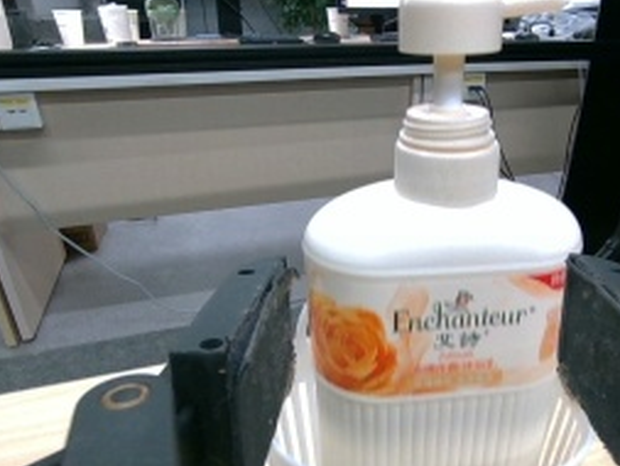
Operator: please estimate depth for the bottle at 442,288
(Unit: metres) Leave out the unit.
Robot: 0.164
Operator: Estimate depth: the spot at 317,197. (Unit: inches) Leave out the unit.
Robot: 63.0
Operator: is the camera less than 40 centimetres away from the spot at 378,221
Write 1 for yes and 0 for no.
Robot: 1
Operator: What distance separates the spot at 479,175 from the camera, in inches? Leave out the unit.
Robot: 6.5
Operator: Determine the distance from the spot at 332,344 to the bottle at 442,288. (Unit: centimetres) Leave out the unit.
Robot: 4.4
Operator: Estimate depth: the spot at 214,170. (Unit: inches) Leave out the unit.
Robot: 59.0
